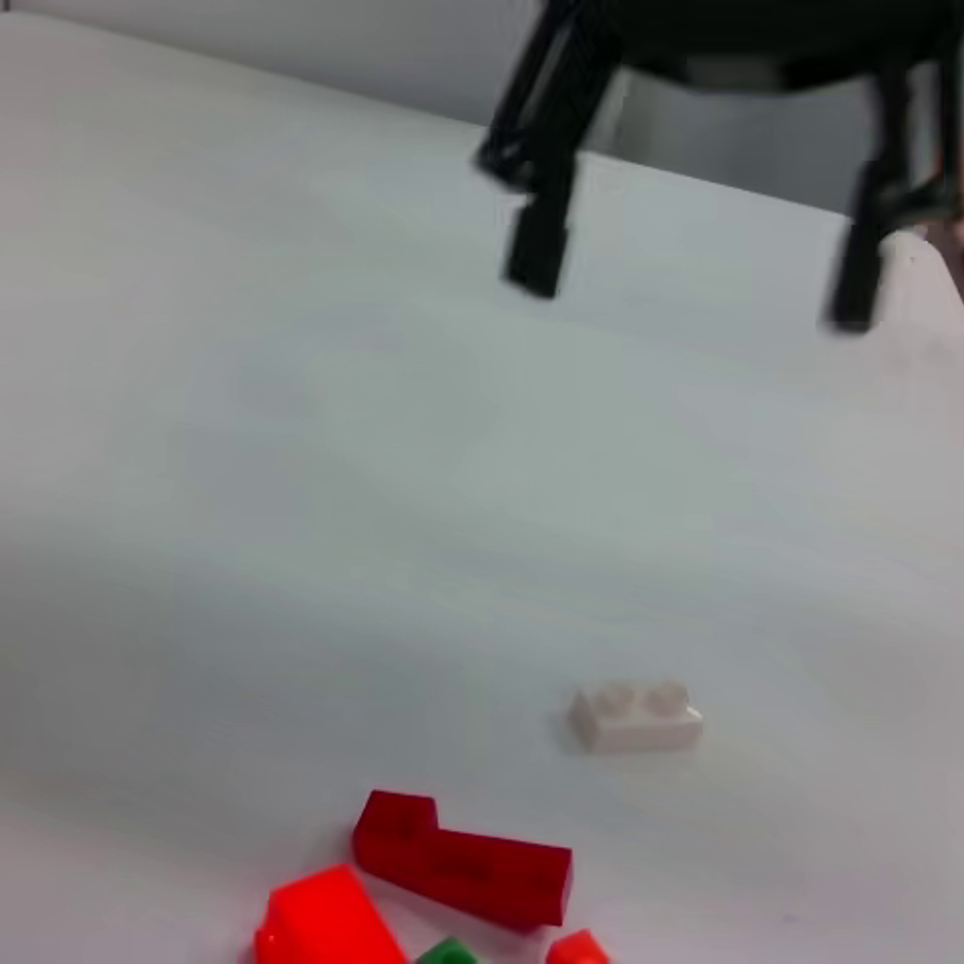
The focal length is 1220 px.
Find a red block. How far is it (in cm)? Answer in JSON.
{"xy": [507, 882], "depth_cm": 27.5}
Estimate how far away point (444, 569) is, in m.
0.38
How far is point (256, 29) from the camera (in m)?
0.77
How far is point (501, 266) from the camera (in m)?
0.59
